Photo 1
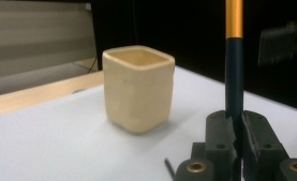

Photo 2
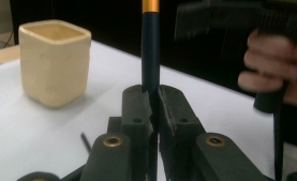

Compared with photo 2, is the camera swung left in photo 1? Yes
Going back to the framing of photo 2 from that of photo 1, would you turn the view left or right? Right
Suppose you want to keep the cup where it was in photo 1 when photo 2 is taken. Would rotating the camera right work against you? Yes
